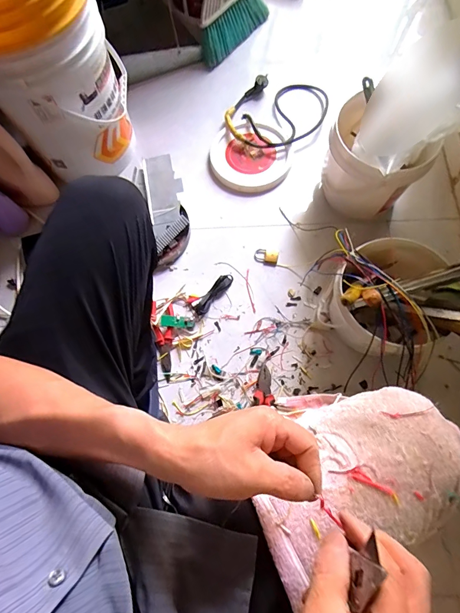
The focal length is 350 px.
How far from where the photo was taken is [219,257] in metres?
0.888

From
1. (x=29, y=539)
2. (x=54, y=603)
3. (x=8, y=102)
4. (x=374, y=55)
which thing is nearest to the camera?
(x=54, y=603)

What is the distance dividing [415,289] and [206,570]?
59.0 centimetres

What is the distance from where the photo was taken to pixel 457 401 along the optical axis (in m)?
0.745

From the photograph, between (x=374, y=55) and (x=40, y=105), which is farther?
(x=374, y=55)

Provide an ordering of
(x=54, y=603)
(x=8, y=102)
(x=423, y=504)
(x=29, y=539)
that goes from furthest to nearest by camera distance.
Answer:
(x=8, y=102) > (x=423, y=504) > (x=29, y=539) > (x=54, y=603)

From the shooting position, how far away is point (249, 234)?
2.985ft

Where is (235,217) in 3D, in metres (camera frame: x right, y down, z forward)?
(0.013, -0.236, 0.927)

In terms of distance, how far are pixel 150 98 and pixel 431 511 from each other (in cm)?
117.6

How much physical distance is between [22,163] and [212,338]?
0.596 m

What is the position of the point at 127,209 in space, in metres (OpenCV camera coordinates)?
(-0.132, -0.125, 0.452)

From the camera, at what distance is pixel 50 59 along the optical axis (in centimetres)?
63.9

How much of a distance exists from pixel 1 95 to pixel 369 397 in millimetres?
847

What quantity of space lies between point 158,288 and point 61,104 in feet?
1.415

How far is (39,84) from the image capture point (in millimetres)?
655

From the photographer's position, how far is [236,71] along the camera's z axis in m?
1.143

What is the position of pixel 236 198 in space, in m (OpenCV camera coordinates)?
(0.017, -0.291, 0.948)

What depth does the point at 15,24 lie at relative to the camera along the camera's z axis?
1.833 ft

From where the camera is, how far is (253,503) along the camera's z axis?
0.348m

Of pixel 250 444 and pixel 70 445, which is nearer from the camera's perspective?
pixel 250 444

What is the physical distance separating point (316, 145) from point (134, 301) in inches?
31.49

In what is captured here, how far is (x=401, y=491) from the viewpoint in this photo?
333 mm

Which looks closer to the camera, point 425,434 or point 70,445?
point 70,445
